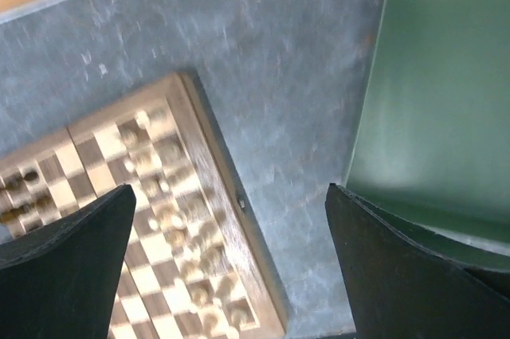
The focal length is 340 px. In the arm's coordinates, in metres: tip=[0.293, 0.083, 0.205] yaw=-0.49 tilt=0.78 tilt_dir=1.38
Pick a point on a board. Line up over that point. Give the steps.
Board: at (197, 295)
Spot straight below the gripper: (288, 140)
Offset right in the image ≈ -0.090 m
Offset up in the image ≈ -0.165 m
Image right, in the arm's axes = (cos(yaw), sin(yaw)) = (cos(-0.49), sin(-0.49)) = (0.882, -0.471)
Image up, in the arm's axes = (-sin(yaw), cos(yaw)) = (0.471, 0.882)
Move = offset right × image right + offset up × image up = -0.090 × (0.882, -0.471) + (-0.165) × (0.471, 0.882) = (-0.157, -0.103) m
Goal = tip + move = (0.293, 0.083) + (-0.157, -0.103) = (0.136, -0.020) m
Length of the move = √((-0.157)² + (-0.103)²) = 0.188 m
Lined up to begin with (within 0.02 m)? 0.188 ≥ 0.02, so no
